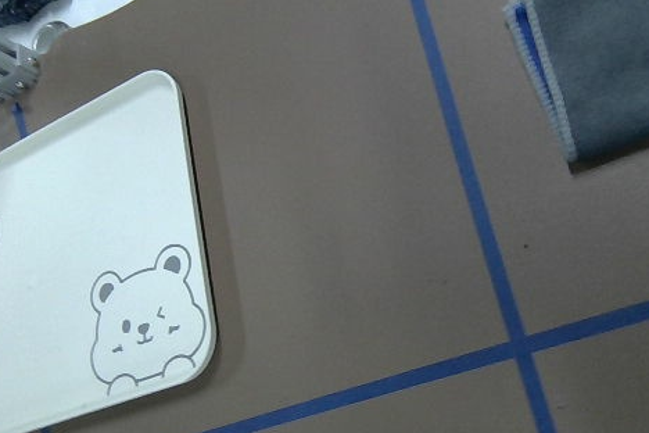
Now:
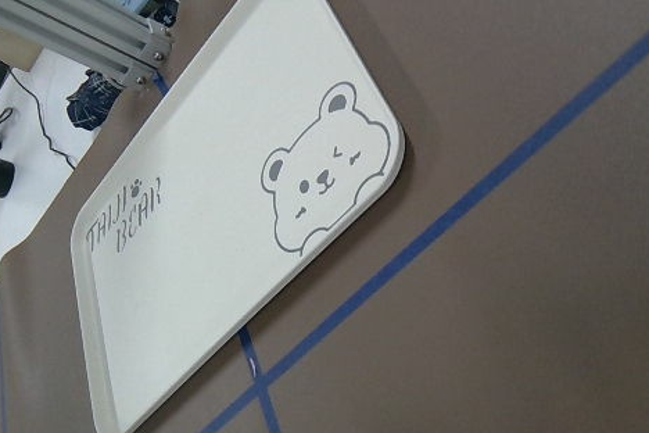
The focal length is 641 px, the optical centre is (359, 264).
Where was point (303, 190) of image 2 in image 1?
[124, 329]
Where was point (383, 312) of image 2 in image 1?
out of view
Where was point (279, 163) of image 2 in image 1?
[110, 287]
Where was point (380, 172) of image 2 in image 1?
[190, 357]
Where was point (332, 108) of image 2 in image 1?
[167, 266]
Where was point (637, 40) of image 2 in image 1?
[394, 375]
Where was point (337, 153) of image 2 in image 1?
[161, 314]
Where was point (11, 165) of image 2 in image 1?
out of view
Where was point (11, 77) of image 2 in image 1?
out of view
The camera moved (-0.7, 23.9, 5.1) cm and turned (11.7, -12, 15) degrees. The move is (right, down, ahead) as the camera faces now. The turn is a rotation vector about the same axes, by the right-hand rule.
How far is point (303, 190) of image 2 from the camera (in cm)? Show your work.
Same point in image 1: (124, 329)
Lens distortion: small
Corrected for the turn = (124, 329) rotated by (-11.7, 12, -15) degrees = (300, 501)
Disparity in y = 501 - 190 = 311 px
Pixels from centre = 501 - 264 = 237 px
Depth = (focal length · move down - pixels from centre · move ahead) / disparity = (641 · 23.9 - 237 · 5.1) / 311 = (15319.9 - 1208.7) / 311 = 14111.2 / 311 = 45.4 cm
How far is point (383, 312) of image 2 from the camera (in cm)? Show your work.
Same point in image 1: out of view, so can't triangulate
Depth by eye ≈ 38.6 cm
